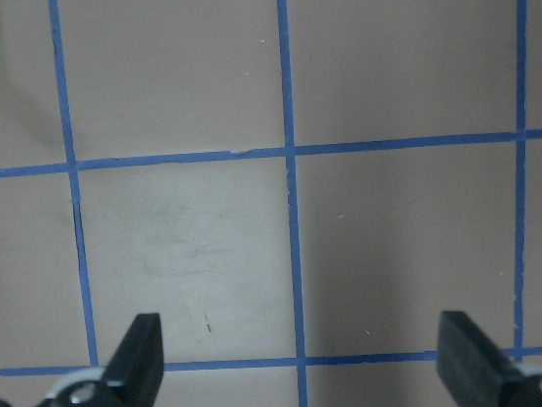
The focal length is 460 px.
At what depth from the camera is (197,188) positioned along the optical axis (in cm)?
49.7

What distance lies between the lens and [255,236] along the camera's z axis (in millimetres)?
502

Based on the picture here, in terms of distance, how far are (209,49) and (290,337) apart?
323 mm

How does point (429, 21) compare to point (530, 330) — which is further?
point (530, 330)

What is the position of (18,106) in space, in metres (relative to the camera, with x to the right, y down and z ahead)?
(-0.272, -0.104, 0.493)

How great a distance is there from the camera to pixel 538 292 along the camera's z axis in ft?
1.633

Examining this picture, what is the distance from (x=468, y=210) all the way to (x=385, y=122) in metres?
0.128

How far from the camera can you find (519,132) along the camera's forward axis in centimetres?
47.8

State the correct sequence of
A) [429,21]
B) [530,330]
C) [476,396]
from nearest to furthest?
[476,396]
[429,21]
[530,330]

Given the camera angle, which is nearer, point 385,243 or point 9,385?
point 385,243

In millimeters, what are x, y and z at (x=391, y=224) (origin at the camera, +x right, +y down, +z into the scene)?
(129, 22, 495)

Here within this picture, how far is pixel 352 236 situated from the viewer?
49.8 centimetres

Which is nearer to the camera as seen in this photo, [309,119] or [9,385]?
[309,119]

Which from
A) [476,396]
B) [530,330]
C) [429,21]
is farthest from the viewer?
[530,330]

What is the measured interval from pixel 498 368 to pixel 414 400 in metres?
0.460

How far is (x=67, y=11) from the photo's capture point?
48.0cm

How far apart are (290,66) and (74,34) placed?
22.8cm

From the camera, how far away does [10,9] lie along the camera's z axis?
0.481 meters

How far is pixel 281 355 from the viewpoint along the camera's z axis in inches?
20.34

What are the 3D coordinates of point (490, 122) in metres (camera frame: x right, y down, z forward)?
(0.226, -0.083, 0.478)

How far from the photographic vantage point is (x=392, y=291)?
50.3 cm

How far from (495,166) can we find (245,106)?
0.267m

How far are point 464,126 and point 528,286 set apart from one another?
0.612 ft
